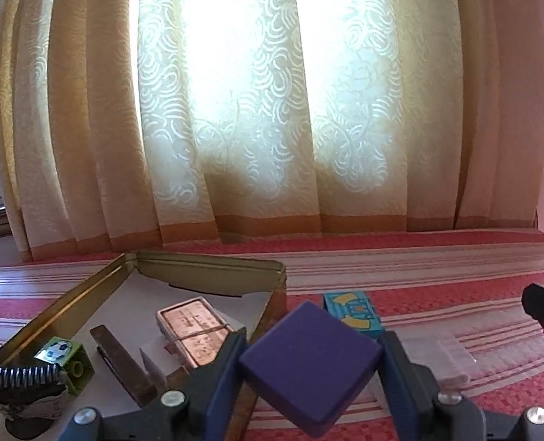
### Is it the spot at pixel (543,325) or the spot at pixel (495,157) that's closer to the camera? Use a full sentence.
From the camera's viewpoint, the closer of the spot at pixel (543,325) and the spot at pixel (495,157) is the spot at pixel (543,325).

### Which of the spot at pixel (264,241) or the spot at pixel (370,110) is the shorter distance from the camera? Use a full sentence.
In the depth comparison of the spot at pixel (264,241) and the spot at pixel (370,110), the closer one is the spot at pixel (370,110).

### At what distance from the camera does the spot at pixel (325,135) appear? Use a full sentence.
The image puts the spot at pixel (325,135) at a depth of 464 mm.

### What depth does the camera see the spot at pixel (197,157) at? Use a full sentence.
From the lens, the spot at pixel (197,157) is about 436 mm away.

